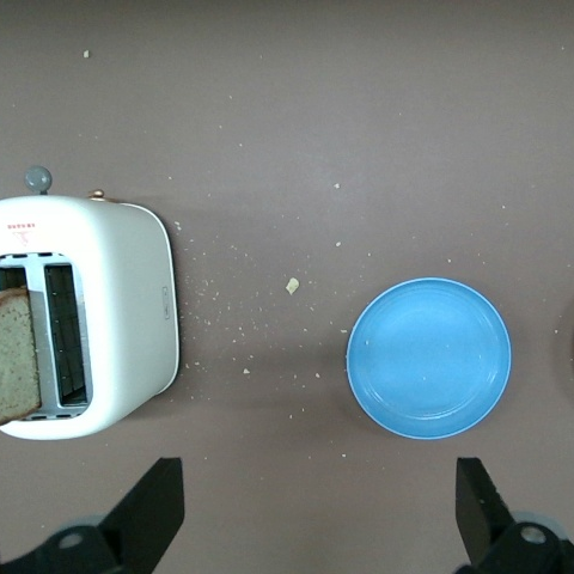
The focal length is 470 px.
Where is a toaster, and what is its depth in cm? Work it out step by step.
Pixel: (90, 257)
Edges: (62, 196), (81, 435)
Size in the image = √((81 - 62)² + (435 - 196)²) = 240 px
Actual size ≈ 21.5 cm
Depth = focal length × actual size / size in the image = 470 × 21.5 / 240 = 42.1 cm
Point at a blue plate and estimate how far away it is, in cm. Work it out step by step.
Pixel: (431, 347)
Edges: (347, 358), (510, 358)
Size in the image = 510 - 347 = 163 px
Actual size ≈ 19.7 cm
Depth = focal length × actual size / size in the image = 470 × 19.7 / 163 = 56.8 cm
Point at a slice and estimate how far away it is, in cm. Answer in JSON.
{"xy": [2, 394], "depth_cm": 37.2}
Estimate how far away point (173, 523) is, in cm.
14.3
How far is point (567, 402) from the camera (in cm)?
59.0
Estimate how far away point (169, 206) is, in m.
0.56
